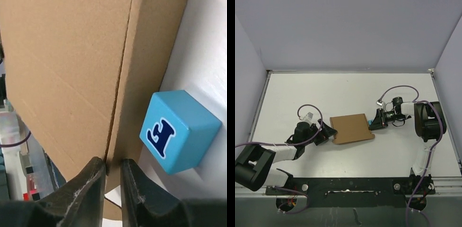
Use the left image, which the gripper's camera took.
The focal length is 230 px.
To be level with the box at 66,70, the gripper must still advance 49 mm.
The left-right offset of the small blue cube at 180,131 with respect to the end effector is 29 mm to the right.
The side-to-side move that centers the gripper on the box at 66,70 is 32 mm to the left.
